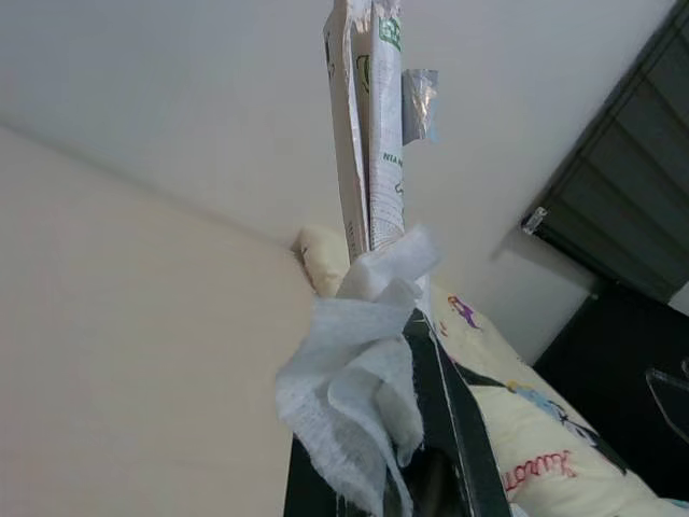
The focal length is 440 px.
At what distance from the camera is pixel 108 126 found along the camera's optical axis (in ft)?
2.701

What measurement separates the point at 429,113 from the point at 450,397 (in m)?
0.093

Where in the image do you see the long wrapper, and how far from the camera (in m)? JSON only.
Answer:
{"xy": [366, 128], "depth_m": 0.131}

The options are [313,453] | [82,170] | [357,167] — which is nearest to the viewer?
[313,453]

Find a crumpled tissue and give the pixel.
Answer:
(355, 392)

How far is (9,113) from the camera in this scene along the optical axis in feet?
2.595

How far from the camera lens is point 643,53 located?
1093mm

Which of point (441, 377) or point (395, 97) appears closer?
point (441, 377)

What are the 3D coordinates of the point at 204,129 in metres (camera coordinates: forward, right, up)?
(0.860, -0.283, 0.253)

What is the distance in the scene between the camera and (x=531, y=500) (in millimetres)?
581

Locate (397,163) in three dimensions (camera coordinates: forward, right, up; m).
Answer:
(0.126, 0.015, 0.027)

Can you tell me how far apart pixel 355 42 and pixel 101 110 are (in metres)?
0.838

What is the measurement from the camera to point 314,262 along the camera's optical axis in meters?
0.979

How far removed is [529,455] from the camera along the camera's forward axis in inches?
24.03

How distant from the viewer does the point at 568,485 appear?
0.586 metres

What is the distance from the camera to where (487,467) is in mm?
66

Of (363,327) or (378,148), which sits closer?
(363,327)

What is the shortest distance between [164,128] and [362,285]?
873mm

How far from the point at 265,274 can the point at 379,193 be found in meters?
0.728
